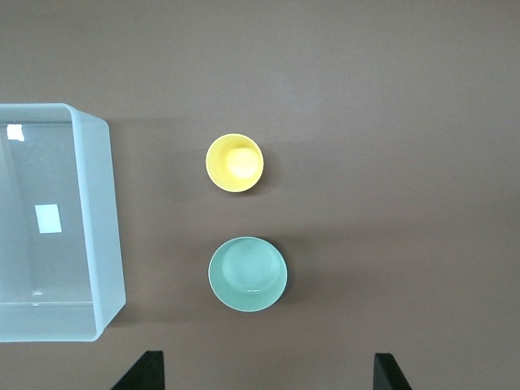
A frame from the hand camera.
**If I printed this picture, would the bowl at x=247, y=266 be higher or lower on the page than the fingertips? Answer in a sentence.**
In the picture, the bowl at x=247, y=266 appears higher than the fingertips.

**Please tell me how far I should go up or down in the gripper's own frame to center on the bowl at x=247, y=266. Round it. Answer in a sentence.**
For the arm to point straight at the bowl at x=247, y=266, its up/down shift in the gripper frame is 4 centimeters down.

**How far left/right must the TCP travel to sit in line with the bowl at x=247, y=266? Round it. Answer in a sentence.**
Taken left-right from the claw, the bowl at x=247, y=266 is located 7 centimeters to the left.

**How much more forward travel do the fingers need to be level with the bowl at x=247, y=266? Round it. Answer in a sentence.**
The approach-axis offset between the TCP and the bowl at x=247, y=266 is 42 centimeters.

